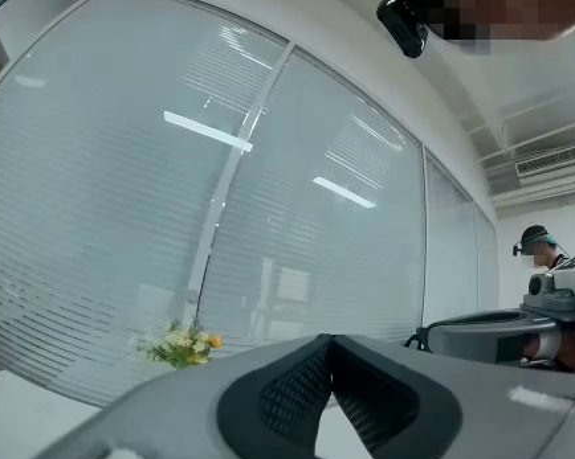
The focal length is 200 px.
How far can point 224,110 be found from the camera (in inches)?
25.47

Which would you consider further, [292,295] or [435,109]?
[435,109]

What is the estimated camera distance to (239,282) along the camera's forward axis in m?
0.577

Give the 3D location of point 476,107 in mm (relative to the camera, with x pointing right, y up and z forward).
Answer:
(1957, 1392, 1389)

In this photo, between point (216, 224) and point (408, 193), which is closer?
point (216, 224)

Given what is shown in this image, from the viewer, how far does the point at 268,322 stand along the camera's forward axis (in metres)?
0.585

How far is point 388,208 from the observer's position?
88.4 centimetres

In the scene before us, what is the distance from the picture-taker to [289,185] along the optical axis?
0.697 m

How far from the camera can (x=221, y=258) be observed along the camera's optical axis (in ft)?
1.875

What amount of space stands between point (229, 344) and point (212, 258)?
9.96 inches

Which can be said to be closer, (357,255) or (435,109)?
(357,255)

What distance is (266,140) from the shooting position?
27.21 inches

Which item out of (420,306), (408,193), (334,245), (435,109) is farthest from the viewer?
(435,109)

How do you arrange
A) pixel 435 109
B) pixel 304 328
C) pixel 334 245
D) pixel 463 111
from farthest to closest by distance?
pixel 463 111 → pixel 435 109 → pixel 334 245 → pixel 304 328

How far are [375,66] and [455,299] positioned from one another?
5.776 ft

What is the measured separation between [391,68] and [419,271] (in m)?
1.575

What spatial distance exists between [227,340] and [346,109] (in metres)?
1.099

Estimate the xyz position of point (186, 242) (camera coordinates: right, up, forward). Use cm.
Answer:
(-28.0, -3.4, 53.9)

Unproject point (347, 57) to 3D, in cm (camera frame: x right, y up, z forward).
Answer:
(32.3, 107.9, 99.0)

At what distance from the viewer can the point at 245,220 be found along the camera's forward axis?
2.024ft

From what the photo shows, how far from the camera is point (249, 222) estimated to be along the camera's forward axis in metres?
0.620

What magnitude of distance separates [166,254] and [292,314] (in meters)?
0.412

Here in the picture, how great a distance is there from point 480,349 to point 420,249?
1.044 m
